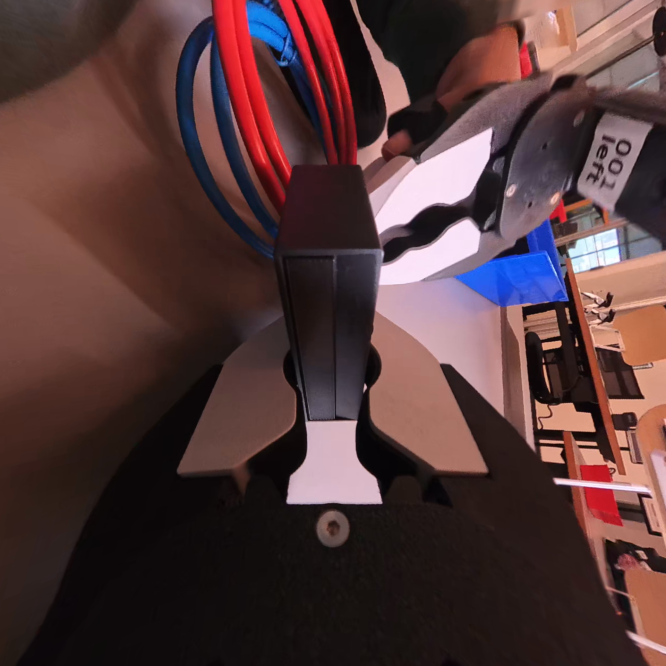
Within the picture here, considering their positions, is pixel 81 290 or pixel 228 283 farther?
pixel 228 283

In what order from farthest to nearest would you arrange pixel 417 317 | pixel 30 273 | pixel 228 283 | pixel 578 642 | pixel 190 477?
pixel 417 317 > pixel 228 283 > pixel 30 273 > pixel 190 477 > pixel 578 642

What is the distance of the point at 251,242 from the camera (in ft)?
0.429

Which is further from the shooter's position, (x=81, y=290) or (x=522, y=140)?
(x=522, y=140)

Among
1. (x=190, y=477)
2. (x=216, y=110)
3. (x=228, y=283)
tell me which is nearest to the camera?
(x=190, y=477)

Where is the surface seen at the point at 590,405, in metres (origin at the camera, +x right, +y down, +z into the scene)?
(1.356, 0.381, 1.471)

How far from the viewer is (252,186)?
0.116m

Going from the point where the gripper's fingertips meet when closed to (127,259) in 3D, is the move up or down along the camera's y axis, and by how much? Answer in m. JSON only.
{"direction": "up", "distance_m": 0.019}

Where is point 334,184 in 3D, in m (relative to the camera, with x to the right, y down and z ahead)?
(0.000, -0.043, 0.081)

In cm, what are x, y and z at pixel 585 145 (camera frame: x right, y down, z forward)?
(13.5, -10.0, 14.9)

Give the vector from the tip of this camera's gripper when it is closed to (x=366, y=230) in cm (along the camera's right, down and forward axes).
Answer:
(0.8, -1.5, -8.0)

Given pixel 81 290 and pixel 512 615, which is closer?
pixel 512 615

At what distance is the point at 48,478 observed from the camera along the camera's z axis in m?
0.080

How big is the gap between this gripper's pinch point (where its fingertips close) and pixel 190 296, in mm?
66

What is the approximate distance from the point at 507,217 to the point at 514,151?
0.118 ft

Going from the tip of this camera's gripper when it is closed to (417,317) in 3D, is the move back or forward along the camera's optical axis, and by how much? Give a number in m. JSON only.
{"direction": "forward", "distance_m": 0.130}

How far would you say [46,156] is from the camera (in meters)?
0.093

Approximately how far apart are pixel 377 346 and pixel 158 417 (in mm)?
84

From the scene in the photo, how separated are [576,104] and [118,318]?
220 mm

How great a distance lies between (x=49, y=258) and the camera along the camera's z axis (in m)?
0.089

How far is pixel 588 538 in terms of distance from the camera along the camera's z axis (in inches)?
45.59

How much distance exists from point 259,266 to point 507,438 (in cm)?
12.9

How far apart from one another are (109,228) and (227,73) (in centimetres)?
6.6

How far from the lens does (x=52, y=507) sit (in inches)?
3.13

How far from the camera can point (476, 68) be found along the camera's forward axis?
0.154 metres

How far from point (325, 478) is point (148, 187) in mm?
162

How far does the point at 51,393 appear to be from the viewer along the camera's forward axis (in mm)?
84
